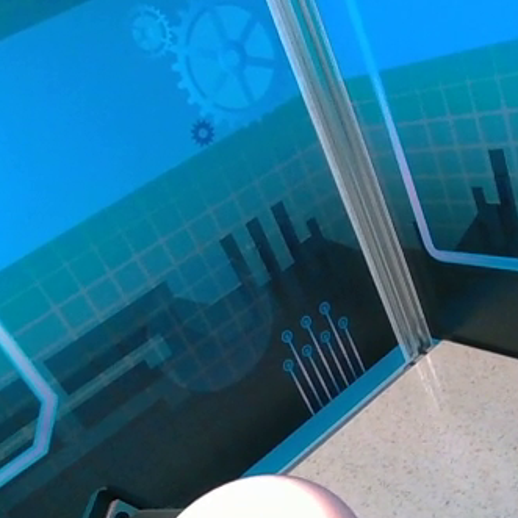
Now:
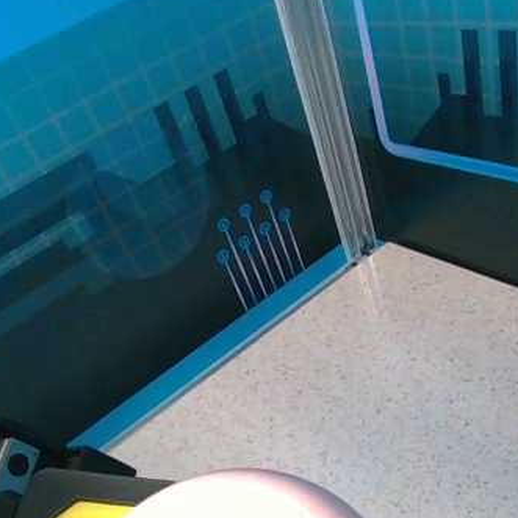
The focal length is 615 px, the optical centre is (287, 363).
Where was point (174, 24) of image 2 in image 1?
[235, 170]
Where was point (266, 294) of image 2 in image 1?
[331, 398]
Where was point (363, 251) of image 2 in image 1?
[420, 350]
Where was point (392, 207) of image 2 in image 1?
[443, 308]
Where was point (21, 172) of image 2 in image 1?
[109, 305]
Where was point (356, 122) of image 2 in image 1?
[402, 236]
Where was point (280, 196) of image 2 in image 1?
[338, 306]
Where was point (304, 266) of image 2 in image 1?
[365, 369]
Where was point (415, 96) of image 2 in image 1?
[453, 208]
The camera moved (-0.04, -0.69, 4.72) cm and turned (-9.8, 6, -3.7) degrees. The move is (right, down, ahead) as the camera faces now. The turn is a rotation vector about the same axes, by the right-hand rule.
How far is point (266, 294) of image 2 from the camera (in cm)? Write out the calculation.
Match in image 1: (331, 398)
Lens distortion: small
With the camera's turn undone = (331, 398) rotated by (9.8, -6, 3.7) degrees = (268, 293)
Parallax in x = 268 − 266 = 2 px, too small to triangulate
Estimated depth ≈ 89.9 cm
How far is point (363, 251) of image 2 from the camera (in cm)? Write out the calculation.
Match in image 1: (420, 350)
Lens distortion: small
With the camera's turn undone = (420, 350) rotated by (9.8, -6, 3.7) degrees = (359, 251)
Parallax in x = 359 − 363 = -4 px, too small to triangulate
Estimated depth ≈ 94.4 cm
